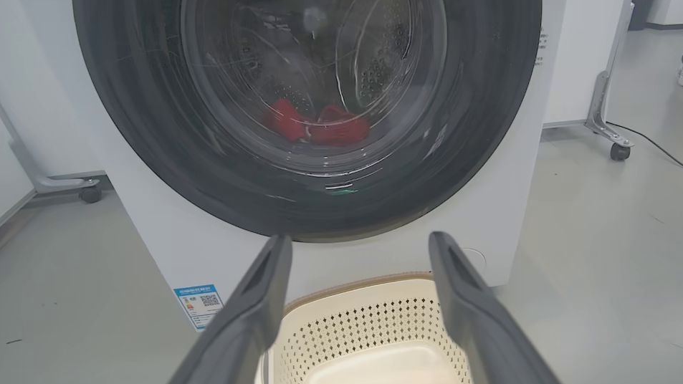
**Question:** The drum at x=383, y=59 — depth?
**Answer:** 438 millimetres

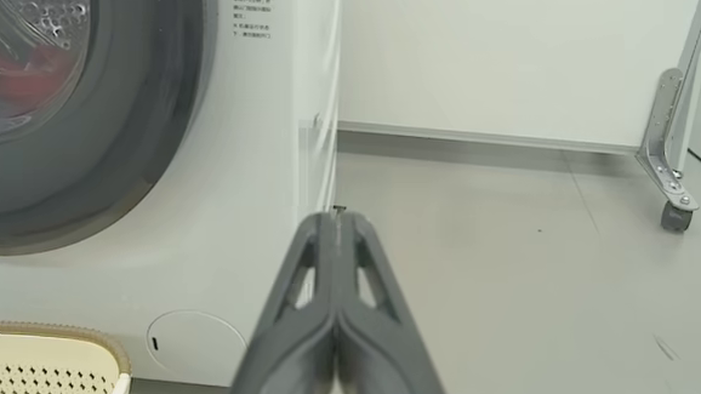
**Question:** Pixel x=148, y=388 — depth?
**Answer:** 651 millimetres

